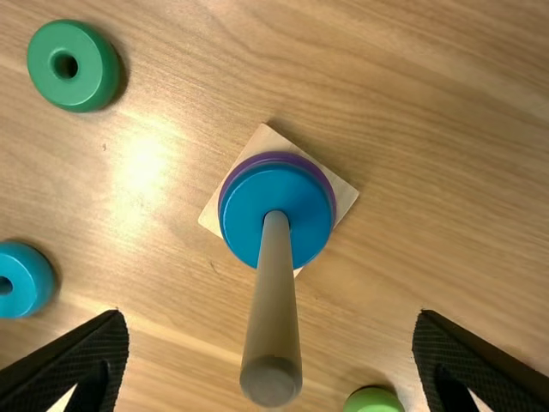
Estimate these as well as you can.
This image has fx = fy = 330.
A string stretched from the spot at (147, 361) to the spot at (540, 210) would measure 34.2 cm.
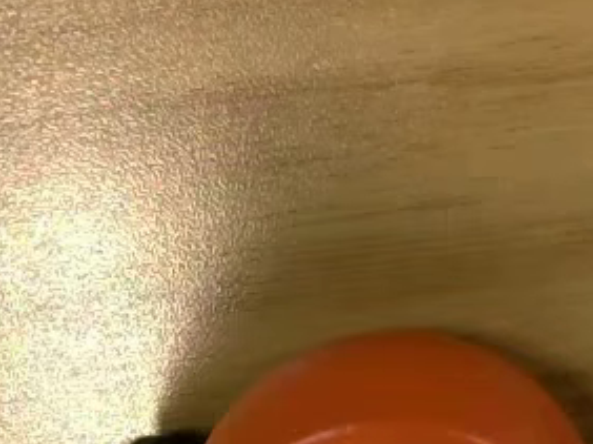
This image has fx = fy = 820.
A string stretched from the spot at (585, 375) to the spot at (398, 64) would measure 4.2 cm.
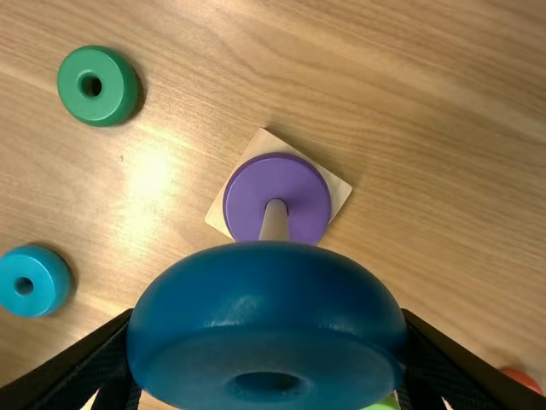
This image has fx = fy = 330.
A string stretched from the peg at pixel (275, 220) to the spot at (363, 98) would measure 13.4 cm.
